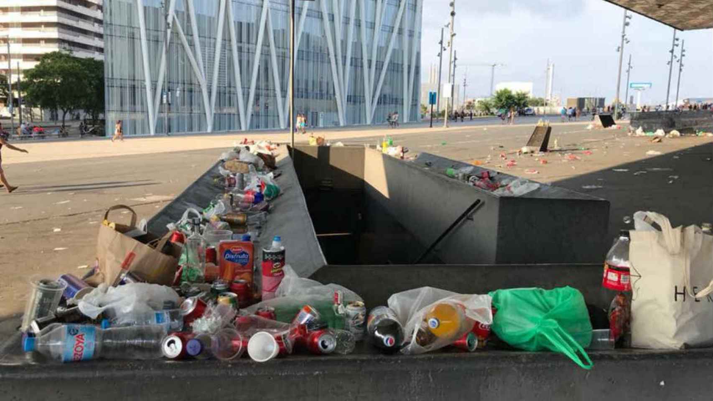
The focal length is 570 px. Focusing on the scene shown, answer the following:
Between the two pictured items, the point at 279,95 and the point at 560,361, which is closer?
the point at 560,361

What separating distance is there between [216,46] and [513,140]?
28488mm

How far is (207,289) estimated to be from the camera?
3146 mm

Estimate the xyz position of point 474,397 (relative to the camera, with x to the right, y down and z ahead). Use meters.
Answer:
(0.50, 0.84, 2.40)

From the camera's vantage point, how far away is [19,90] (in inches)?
2120

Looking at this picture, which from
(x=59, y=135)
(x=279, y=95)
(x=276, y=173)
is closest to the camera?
(x=276, y=173)

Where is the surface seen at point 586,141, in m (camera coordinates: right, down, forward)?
(10.75, -2.77, 26.52)

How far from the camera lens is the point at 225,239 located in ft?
14.4

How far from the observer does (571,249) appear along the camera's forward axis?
458 centimetres

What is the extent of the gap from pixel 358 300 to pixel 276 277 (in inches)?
19.6

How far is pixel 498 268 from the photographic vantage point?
3.23m

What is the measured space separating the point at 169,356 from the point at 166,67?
4474 centimetres

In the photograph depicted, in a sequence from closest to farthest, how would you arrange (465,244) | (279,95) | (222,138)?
(465,244) < (222,138) < (279,95)

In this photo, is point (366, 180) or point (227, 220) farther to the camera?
point (366, 180)

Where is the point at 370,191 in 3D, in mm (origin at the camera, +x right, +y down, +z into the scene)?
(291, -182, 11445)

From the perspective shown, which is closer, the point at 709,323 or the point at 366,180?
the point at 709,323

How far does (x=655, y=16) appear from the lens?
22.9 metres

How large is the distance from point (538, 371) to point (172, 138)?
35926 mm

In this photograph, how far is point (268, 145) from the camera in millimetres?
12953

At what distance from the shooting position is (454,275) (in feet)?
10.5

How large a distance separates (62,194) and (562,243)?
35.7ft

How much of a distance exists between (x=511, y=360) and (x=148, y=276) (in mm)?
1957

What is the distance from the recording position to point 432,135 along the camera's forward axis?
34.0 m
